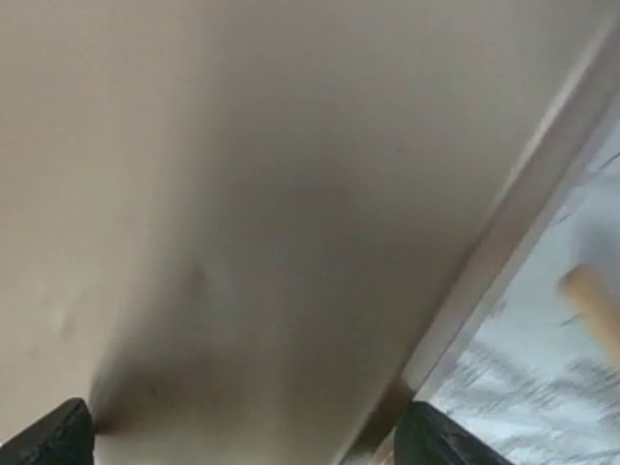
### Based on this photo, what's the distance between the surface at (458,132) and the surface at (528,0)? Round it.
About 2 cm.

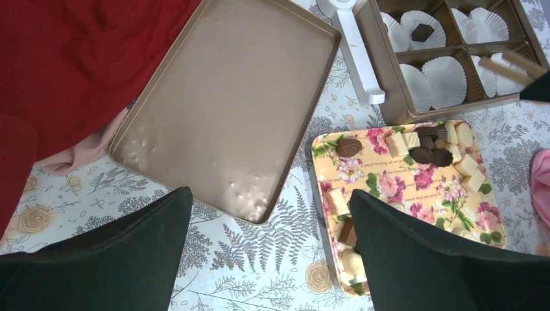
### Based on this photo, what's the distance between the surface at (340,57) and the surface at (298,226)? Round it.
About 27 cm.

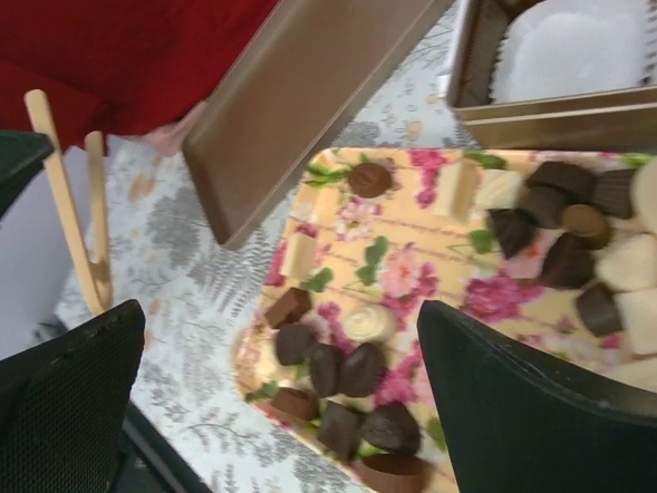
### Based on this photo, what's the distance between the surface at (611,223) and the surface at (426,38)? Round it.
About 21 cm.

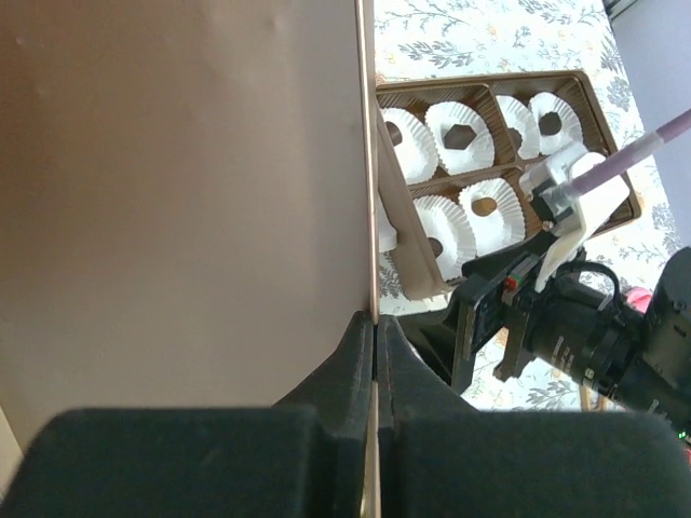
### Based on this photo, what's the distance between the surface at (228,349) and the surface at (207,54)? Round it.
About 11 cm.

